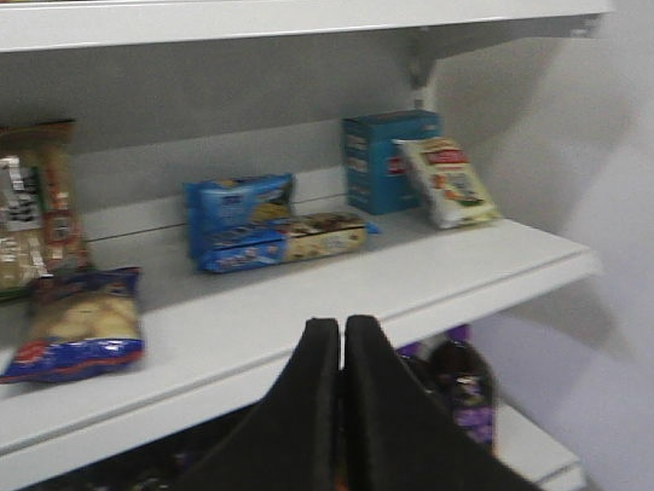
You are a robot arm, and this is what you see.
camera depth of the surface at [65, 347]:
52 cm
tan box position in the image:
Not in this picture
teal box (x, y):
[382, 157]
